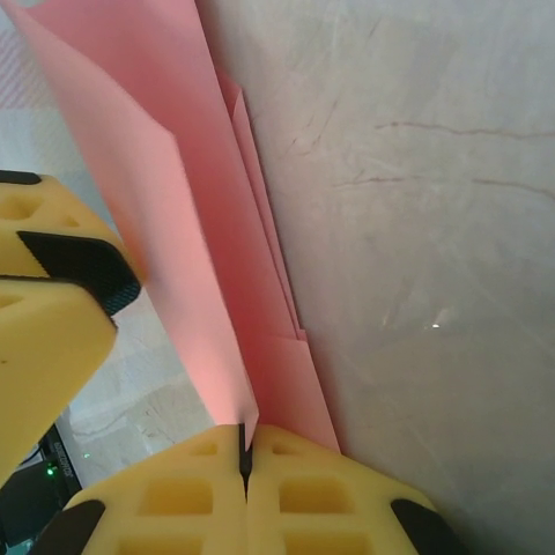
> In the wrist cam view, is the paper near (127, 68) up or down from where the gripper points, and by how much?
Up 7.0 cm
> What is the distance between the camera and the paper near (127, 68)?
9.1 cm
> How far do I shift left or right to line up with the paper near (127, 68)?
Left 2.4 cm
